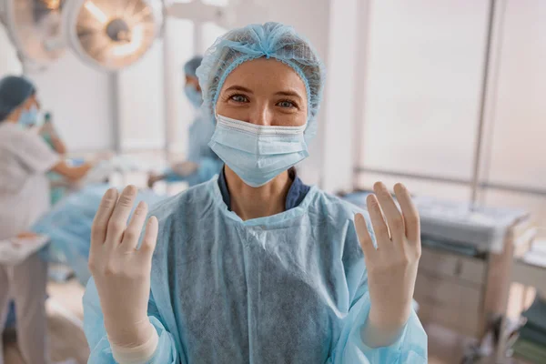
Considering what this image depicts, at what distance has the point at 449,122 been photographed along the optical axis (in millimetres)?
2975

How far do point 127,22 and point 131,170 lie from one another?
134 centimetres

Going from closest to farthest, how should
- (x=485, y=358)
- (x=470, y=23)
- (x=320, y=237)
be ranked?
(x=320, y=237) < (x=485, y=358) < (x=470, y=23)

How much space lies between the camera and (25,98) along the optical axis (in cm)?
233

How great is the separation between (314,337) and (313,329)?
1cm

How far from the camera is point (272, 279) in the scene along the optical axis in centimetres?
83

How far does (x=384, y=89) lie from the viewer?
3.33 metres

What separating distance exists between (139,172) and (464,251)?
2.40 metres

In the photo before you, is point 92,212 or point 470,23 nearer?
point 92,212

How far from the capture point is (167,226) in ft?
2.86

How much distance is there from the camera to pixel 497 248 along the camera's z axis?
214 centimetres

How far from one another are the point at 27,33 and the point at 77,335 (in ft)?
6.26

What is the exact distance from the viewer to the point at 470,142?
2.90 meters

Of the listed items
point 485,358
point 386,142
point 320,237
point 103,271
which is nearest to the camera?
point 103,271

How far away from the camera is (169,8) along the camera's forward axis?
1.85 metres

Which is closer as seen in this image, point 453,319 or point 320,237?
point 320,237

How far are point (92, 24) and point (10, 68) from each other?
2968 mm

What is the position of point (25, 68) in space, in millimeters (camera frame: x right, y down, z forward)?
(-2204, -1007, 3641)

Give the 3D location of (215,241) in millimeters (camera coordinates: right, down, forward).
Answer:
(-122, 126, 863)

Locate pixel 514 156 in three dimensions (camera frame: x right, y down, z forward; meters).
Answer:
(1.60, -0.17, 2.71)

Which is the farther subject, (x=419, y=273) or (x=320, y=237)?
(x=419, y=273)

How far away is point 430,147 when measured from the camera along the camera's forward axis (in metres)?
3.12

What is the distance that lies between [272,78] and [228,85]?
0.10 m
